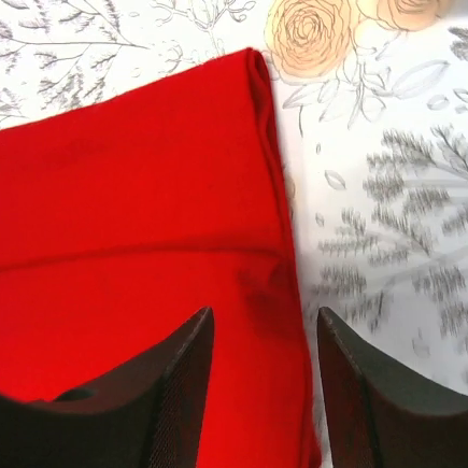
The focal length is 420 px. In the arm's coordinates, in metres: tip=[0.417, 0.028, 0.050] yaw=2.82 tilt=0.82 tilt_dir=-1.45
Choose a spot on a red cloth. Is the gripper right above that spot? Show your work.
Red cloth: at (82, 228)
Spot straight below the gripper: (305, 293)
Error right in the picture ≈ -0.126 m
Error up in the picture ≈ 0.026 m
Picture right, in the arm's axes = (cos(yaw), sin(yaw)) = (cos(2.82), sin(2.82)) = (-0.949, 0.316)
Picture up, in the arm's axes = (-sin(yaw), cos(yaw)) = (-0.316, -0.949)
Move = error right * picture right + error up * picture up = -0.126 * (-0.949, 0.316) + 0.026 * (-0.316, -0.949) = (0.111, -0.064) m
Goal = tip + move = (0.417, 0.028) + (0.111, -0.064) = (0.528, -0.036) m
Distance to move = sqrt(0.111^2 + (-0.064)^2) = 0.128 m
Lined up (within 0.02 m)? 0.128 >= 0.02, so no
